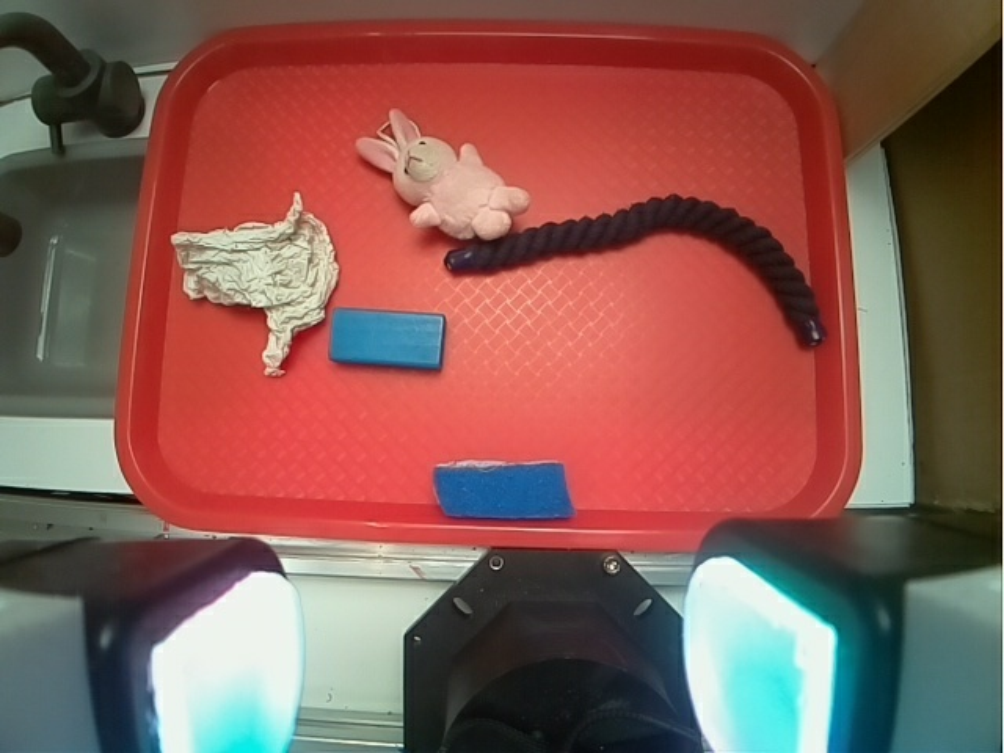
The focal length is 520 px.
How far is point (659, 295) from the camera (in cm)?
29.9
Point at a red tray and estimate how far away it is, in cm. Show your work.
Location: (659, 408)
Edge pixels: (132, 274), (854, 293)
Size in the image = √((854 - 132)² + (293 - 274)²) = 722 px
Actual size ≈ 42.5 cm
Depth = focal length · actual size / size in the image = 520 · 42.5 / 722 = 30.6 cm
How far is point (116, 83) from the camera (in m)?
0.304
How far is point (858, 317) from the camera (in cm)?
29.7
